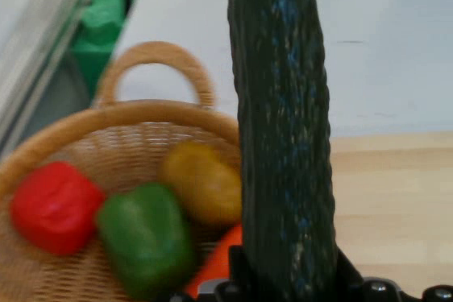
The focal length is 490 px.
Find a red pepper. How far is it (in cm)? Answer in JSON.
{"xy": [56, 202], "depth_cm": 39.1}
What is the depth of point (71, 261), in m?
0.43
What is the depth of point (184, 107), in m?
0.43
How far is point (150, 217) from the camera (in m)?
0.37
